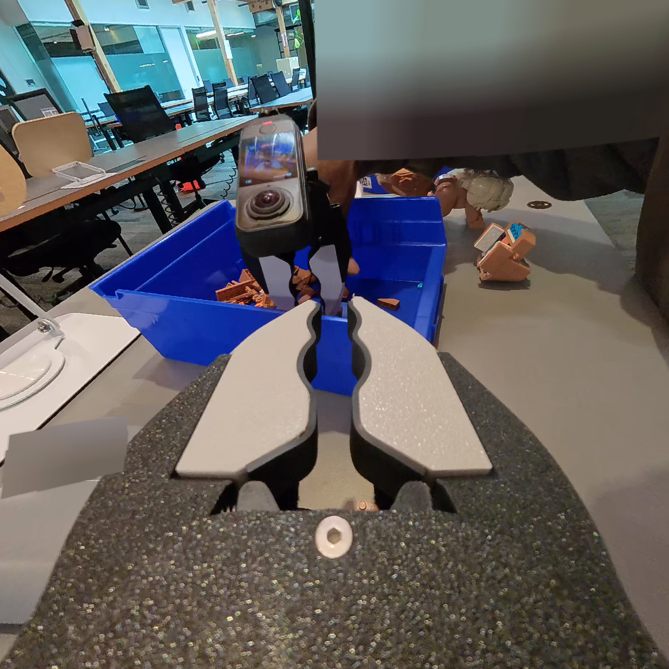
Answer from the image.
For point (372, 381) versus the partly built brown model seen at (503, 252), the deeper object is the partly built brown model seen at (503, 252).
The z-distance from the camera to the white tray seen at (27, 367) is 0.357 m.
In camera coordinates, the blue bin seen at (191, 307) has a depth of 0.252 m.
